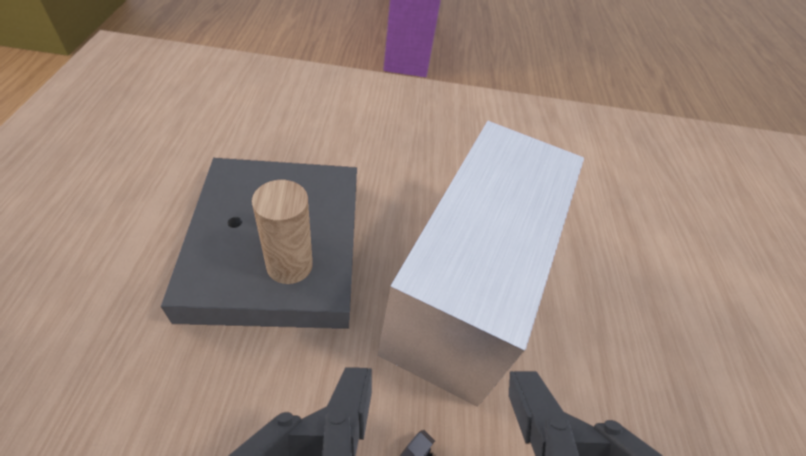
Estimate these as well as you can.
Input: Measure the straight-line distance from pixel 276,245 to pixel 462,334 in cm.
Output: 9.7 cm.
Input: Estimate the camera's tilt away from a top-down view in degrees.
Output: 39 degrees.
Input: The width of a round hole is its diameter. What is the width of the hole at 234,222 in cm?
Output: 0.9 cm.
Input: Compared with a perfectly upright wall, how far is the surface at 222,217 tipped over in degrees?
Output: 89 degrees.
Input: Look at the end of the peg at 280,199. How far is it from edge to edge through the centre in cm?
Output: 2.5 cm.
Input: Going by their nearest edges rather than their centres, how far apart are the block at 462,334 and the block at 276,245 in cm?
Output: 2.1 cm.
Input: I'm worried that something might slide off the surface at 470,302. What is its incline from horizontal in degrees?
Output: 0 degrees.
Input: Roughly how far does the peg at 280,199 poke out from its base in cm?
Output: 5.5 cm.
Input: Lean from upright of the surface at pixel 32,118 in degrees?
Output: 90 degrees.
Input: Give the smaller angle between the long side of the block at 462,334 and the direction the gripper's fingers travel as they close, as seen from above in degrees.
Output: 66 degrees.
